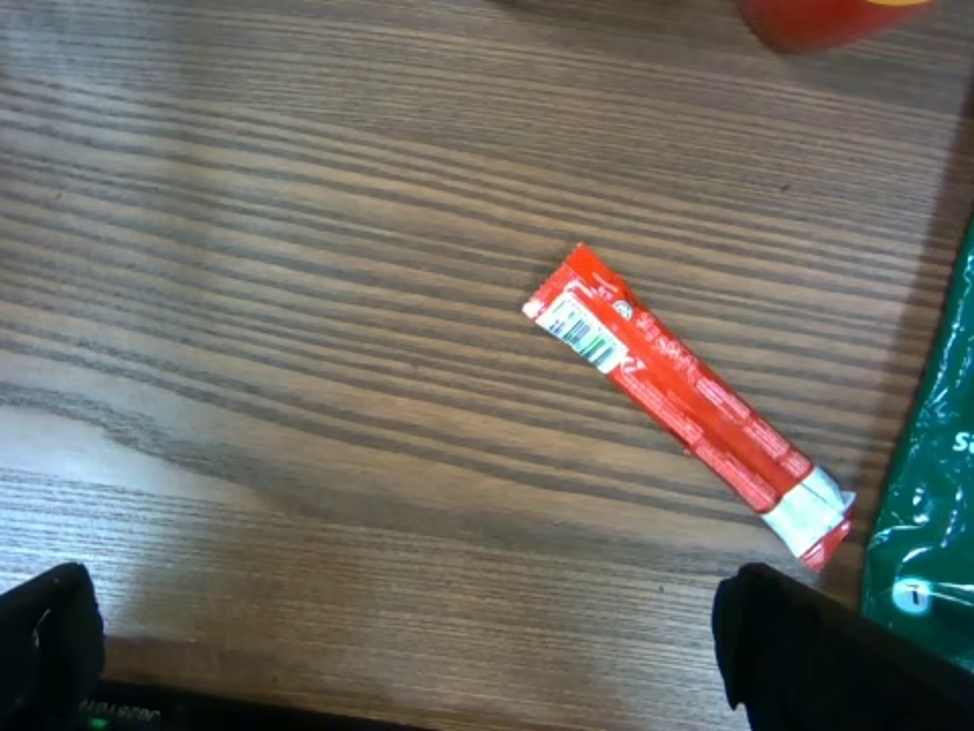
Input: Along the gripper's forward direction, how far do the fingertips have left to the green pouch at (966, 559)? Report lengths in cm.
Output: 11.9 cm
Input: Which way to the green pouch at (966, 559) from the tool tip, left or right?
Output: right
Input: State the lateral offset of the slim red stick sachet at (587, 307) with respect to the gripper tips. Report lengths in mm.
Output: right by 63 mm
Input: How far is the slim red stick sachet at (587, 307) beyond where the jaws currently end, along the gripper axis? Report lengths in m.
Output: 0.159 m
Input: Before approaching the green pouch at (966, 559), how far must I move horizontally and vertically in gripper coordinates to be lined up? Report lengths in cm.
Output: right by 20.8 cm; down by 10.2 cm
